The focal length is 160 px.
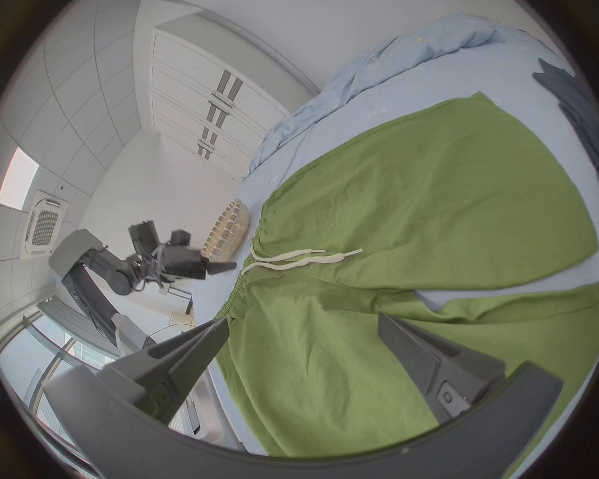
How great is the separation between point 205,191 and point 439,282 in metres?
2.720

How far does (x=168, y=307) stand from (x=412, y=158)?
3.627 meters

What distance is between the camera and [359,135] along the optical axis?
259mm

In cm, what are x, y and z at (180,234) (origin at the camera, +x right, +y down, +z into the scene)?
(-22.2, -0.9, 26.3)

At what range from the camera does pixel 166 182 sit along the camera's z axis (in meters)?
1.892

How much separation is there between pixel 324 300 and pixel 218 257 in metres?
0.381

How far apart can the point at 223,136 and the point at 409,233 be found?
1.993 meters

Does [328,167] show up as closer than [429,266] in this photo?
No

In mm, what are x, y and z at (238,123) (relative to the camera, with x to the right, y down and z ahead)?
(-575, -1111, 1290)

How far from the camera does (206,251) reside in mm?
574

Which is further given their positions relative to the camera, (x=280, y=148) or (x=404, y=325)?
(x=280, y=148)

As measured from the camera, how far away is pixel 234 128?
136.1 cm

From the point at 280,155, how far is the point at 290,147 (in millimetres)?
63

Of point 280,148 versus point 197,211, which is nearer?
point 280,148

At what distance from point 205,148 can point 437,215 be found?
241.0 centimetres

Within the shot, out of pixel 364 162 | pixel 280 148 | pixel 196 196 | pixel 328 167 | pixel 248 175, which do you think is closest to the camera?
pixel 364 162

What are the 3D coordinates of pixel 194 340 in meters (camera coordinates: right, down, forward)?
(-0.046, 0.044, 0.057)

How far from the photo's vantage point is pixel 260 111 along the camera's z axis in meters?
1.116

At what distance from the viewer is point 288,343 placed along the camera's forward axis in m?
0.157

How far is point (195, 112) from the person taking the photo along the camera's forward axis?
47.63 inches

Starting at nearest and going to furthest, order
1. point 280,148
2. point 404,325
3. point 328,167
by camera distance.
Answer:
point 404,325 → point 328,167 → point 280,148

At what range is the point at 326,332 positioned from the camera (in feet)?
0.411

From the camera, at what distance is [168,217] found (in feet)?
6.756
